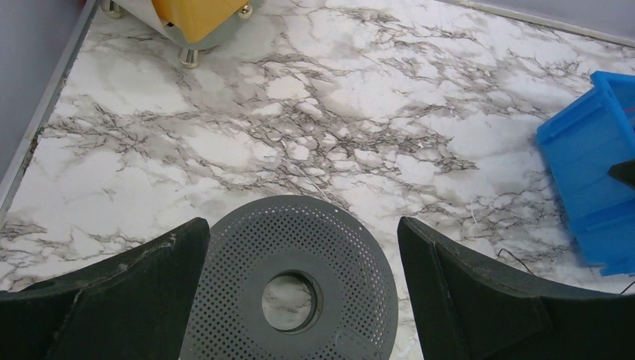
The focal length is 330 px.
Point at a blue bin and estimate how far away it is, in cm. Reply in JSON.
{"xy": [585, 138], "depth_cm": 41.1}
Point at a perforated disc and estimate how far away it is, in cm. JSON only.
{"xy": [287, 234], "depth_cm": 30.8}
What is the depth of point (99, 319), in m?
0.074
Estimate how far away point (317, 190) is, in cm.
40.1
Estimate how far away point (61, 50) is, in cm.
41.1
